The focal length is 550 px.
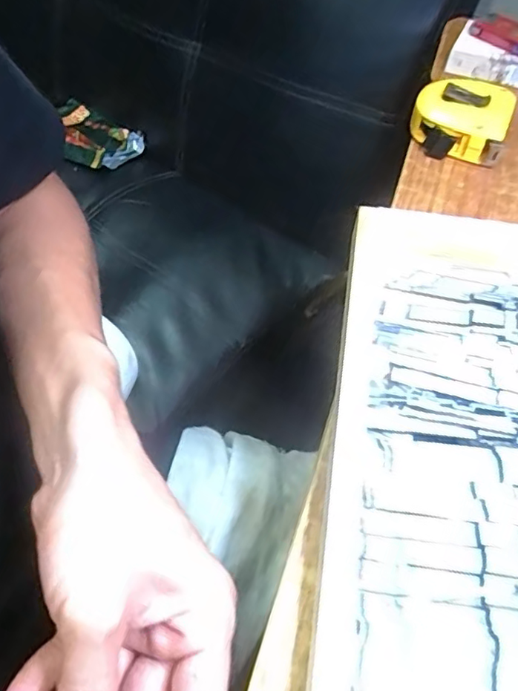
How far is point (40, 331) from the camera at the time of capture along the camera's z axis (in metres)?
0.291

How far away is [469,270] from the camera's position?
1.150ft

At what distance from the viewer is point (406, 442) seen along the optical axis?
0.273 meters

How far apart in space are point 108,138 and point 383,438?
2.983 ft

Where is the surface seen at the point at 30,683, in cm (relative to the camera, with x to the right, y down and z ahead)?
(-9.8, 14.4, 23.6)

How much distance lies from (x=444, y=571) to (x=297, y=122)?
0.740 meters

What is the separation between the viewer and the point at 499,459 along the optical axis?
269 mm

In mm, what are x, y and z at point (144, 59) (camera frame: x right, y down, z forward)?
(-223, -558, 999)

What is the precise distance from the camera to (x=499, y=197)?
399 millimetres

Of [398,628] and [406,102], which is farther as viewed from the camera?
[406,102]

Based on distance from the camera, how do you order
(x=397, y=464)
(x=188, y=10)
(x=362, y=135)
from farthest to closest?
(x=188, y=10), (x=362, y=135), (x=397, y=464)

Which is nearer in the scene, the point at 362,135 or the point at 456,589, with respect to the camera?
the point at 456,589

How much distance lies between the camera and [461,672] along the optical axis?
221 mm

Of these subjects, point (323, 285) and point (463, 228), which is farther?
point (323, 285)

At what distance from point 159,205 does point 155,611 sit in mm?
762

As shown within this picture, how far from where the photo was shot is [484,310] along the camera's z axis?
1.077 ft

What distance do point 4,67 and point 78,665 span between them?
292 mm

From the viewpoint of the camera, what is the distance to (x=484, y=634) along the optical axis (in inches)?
8.98

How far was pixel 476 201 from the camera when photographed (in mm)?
397

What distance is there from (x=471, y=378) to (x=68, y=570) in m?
0.214

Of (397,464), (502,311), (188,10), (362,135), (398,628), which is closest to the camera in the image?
(398,628)

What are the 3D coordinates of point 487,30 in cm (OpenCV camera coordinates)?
(19.6, -27.3, 47.6)

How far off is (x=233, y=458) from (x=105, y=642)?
32.1 centimetres
